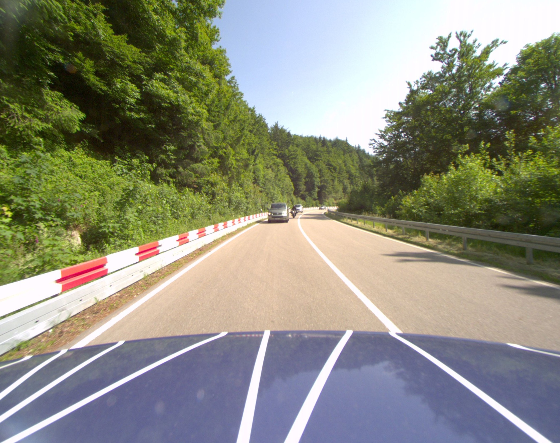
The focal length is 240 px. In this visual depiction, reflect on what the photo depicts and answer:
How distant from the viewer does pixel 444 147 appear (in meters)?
28.6

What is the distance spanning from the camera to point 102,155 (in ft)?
43.7

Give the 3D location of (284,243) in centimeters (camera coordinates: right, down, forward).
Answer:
(16, 97, 1104)

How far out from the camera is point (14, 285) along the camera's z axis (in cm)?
378

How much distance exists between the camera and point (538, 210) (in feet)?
30.7

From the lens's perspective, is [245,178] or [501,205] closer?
[501,205]

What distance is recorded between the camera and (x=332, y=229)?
16836 mm

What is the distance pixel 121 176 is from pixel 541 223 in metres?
17.1

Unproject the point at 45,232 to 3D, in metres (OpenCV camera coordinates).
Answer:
(-5.55, 0.25, 5.46)

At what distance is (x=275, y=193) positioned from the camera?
56.4 metres

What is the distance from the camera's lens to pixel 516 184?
948 centimetres

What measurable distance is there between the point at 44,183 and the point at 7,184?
119 cm

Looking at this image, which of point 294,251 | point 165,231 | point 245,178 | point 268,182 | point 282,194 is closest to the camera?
point 294,251

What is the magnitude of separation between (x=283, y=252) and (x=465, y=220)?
9404mm

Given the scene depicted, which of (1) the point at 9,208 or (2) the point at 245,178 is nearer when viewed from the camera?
(1) the point at 9,208

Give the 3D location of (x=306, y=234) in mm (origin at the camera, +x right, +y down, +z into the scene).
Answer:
(1470, 740, 13986)

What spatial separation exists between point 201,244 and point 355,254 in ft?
18.7

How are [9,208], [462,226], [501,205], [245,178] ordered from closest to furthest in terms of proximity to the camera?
1. [9,208]
2. [501,205]
3. [462,226]
4. [245,178]

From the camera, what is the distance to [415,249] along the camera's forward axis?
369 inches

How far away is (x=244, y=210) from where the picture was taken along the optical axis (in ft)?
80.3

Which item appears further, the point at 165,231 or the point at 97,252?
the point at 165,231

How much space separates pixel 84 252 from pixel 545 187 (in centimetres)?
1485

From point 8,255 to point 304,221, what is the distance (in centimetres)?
2217
